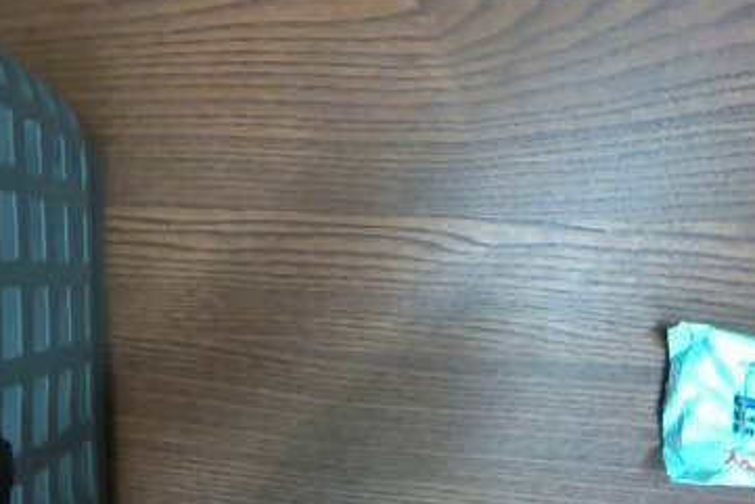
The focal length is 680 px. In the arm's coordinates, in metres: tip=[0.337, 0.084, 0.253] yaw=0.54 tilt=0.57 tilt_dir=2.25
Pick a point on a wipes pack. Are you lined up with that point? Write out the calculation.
Wipes pack: pixel (747, 379)
Going straight down, the gripper lands at: (409, 338)
Error right in the picture ≈ 0.158 m
Error up in the picture ≈ -0.015 m
Picture right, in the arm's axes = (cos(yaw), sin(yaw)) = (cos(0.54), sin(0.54)) = (0.858, 0.514)
Picture up, in the arm's axes = (-sin(yaw), cos(yaw)) = (-0.514, 0.858)
Move = error right · picture right + error up · picture up = 0.158 · (0.858, 0.514) + (-0.015) · (-0.514, 0.858) = (0.143, 0.068) m
New position = tip + move = (0.337, 0.084) + (0.143, 0.068) = (0.480, 0.152) m
Length of the move = √(0.143² + 0.068²) = 0.158 m
Lined up (within 0.02 m)? 0.158 ≥ 0.02, so no
